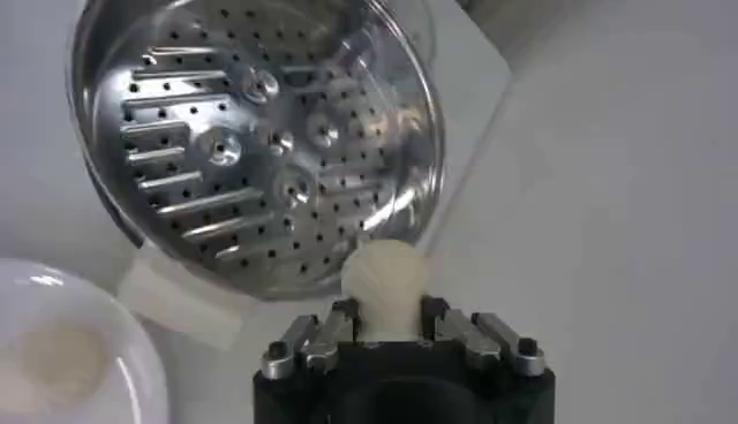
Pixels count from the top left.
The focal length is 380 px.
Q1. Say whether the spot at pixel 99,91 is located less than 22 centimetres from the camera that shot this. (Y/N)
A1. N

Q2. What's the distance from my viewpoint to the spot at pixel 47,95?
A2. Around 39.1 centimetres.

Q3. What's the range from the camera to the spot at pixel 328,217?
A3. Close to 37.0 centimetres.

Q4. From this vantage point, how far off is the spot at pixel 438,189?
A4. 34.4 centimetres from the camera.

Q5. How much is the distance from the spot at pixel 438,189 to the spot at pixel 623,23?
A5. Roughly 51.7 centimetres in a straight line.

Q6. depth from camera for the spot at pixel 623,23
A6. Around 60.0 centimetres.

